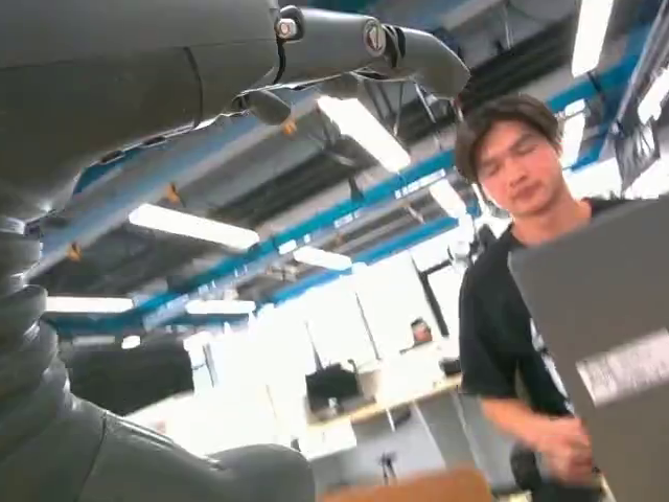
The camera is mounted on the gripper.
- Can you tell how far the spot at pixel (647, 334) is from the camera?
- 30.6 cm or so.
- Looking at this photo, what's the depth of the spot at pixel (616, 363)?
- It's roughly 31.5 cm from the lens.
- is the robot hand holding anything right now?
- no, it doesn't look like the robot hand is holding anything.
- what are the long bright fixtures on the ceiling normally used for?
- they're normally used to light up the room.
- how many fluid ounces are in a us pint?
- there are 16 us fluid ounces in a us pint.
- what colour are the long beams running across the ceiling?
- the long ceiling beams are blue.
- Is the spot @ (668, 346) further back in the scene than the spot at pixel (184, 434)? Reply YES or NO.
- NO
